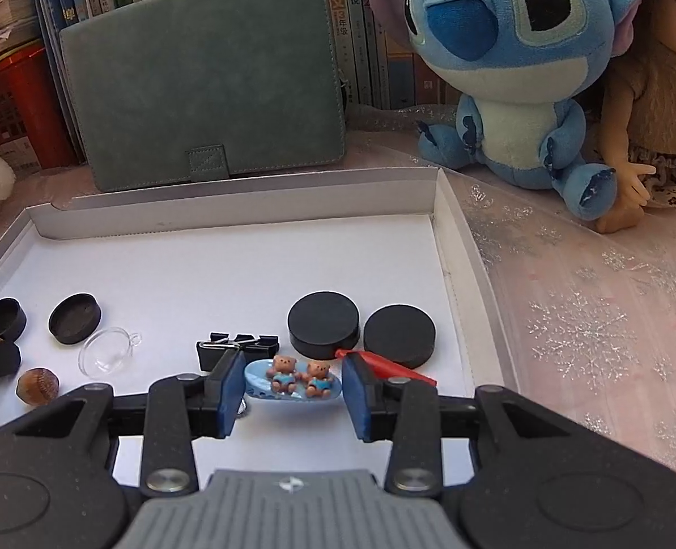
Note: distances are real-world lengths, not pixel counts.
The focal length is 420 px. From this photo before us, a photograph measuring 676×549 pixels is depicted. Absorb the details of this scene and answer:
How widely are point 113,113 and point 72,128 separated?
119 millimetres

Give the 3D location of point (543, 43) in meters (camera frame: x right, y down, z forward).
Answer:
(0.114, -0.120, 0.183)

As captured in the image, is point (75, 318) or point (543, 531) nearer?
point (543, 531)

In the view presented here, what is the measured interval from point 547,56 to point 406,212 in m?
0.128

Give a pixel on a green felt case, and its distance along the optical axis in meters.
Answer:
(207, 77), 0.267 meters

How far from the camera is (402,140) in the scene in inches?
12.63

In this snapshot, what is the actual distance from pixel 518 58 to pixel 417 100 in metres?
0.176

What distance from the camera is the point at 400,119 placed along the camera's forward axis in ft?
1.084

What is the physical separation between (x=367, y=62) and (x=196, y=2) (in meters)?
0.163

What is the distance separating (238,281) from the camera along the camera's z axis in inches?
8.94

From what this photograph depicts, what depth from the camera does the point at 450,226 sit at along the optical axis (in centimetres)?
22.0

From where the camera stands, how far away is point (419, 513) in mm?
51

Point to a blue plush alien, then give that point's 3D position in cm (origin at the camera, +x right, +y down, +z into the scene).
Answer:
[514, 44], at (9.9, -12.2, 19.0)

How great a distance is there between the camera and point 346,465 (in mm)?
153

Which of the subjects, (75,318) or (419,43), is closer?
(75,318)

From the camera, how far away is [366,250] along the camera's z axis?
0.780ft

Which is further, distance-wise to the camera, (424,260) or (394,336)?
(424,260)

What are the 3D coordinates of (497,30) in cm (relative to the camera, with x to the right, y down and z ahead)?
(8.9, -12.8, 18.8)

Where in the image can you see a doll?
[672, 84]

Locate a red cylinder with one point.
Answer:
[388, 369]

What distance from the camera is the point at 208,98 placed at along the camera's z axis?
275 mm
